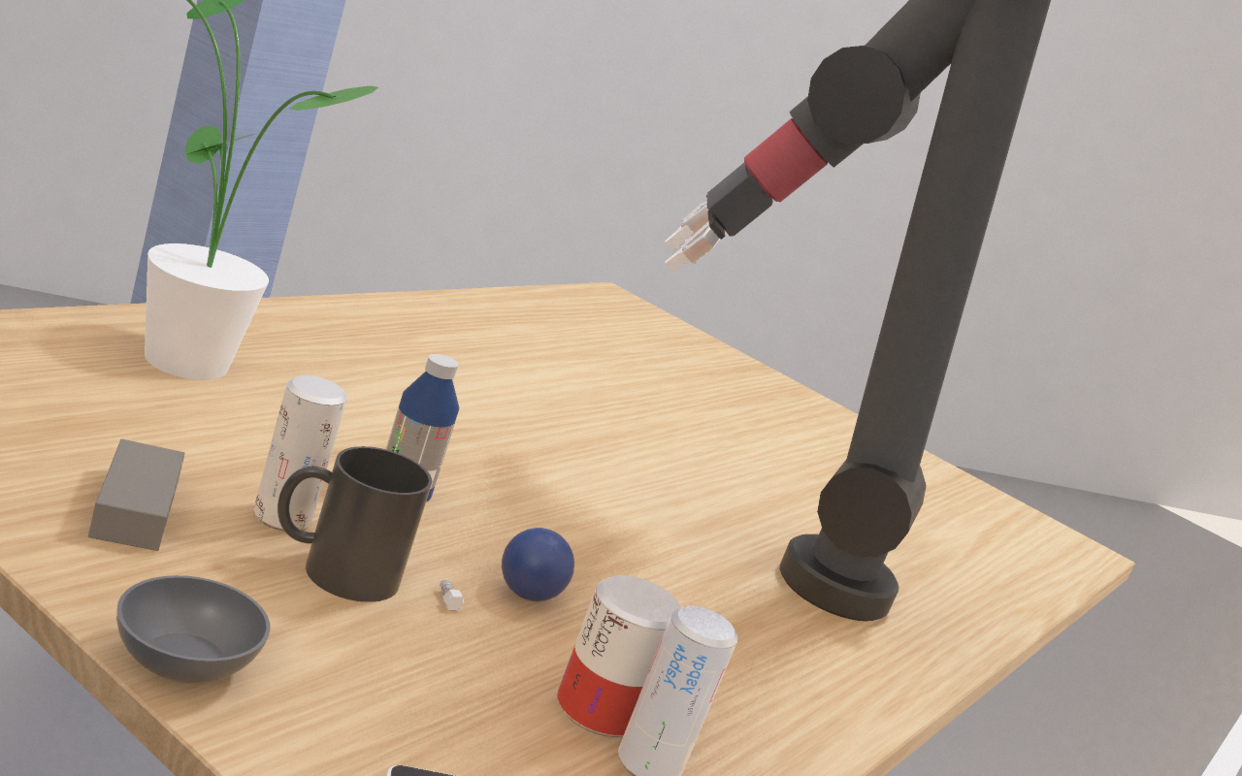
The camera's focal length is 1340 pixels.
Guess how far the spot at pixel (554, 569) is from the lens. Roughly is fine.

119 centimeters

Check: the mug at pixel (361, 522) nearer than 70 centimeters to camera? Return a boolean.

false

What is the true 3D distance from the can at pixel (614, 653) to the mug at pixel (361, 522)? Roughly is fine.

24 centimeters

